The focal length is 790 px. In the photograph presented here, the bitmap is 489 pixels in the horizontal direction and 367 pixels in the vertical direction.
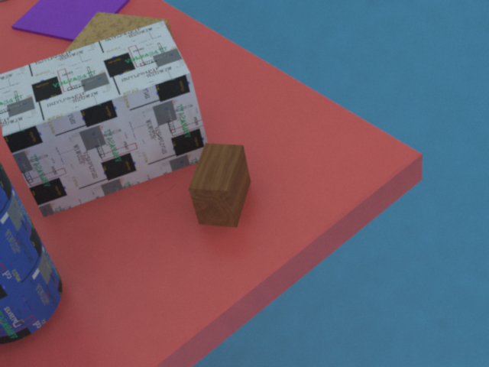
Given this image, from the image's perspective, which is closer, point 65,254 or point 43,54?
point 65,254

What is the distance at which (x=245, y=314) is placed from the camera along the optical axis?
50.0 cm

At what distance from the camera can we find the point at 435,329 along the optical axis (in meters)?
1.160

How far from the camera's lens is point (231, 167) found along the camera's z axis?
0.515 meters

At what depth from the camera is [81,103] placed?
20.16 inches

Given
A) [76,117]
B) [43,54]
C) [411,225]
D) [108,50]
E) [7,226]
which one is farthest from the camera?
[411,225]

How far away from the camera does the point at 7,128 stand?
0.506m

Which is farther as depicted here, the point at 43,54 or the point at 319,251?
the point at 43,54

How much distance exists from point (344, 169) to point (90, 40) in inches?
10.10

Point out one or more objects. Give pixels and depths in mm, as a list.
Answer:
- block (220, 185): 505 mm

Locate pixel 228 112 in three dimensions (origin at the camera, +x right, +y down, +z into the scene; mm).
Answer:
(-12, -55, 608)

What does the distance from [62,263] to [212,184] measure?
11.6cm

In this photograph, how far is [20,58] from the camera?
2.302 feet

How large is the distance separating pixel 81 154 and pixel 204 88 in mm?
140

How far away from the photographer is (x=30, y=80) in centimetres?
53.8

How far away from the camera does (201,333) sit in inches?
18.81

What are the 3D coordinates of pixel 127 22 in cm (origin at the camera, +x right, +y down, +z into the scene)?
(-10.0, -13.8, 67.6)
